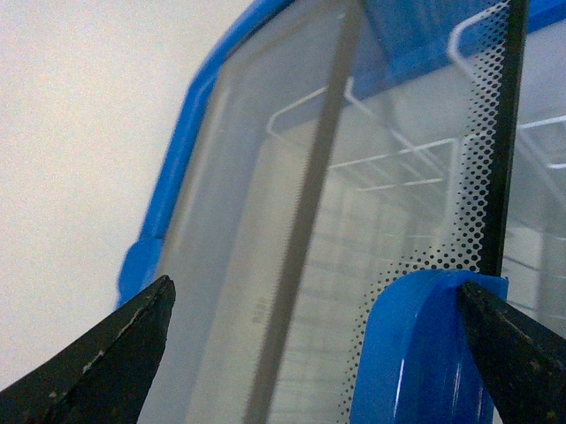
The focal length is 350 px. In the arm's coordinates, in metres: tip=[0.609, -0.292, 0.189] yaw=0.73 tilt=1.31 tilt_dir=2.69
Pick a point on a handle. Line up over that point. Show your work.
Handle: at (424, 353)
Going straight down, the gripper lands at: (400, 316)
Gap right in the picture ≈ 0.019 m
Gap up in the picture ≈ -0.018 m
Picture right, in the arm's axes = (cos(yaw), sin(yaw)) = (cos(0.73), sin(0.73)) = (0.745, 0.667)
Picture up, in the arm's axes = (-sin(yaw), cos(yaw)) = (-0.667, 0.745)
Move = gap right · picture right + gap up · picture up = 0.019 · (0.745, 0.667) + (-0.018) · (-0.667, 0.745) = (0.026, -0.001) m
New position = tip + move = (0.609, -0.292) + (0.026, -0.001) = (0.635, -0.293) m
Distance to move = √(0.026² + (-0.001)²) = 0.026 m
Already lined up (within 0.02 m)? 0.026 ≥ 0.02, so no
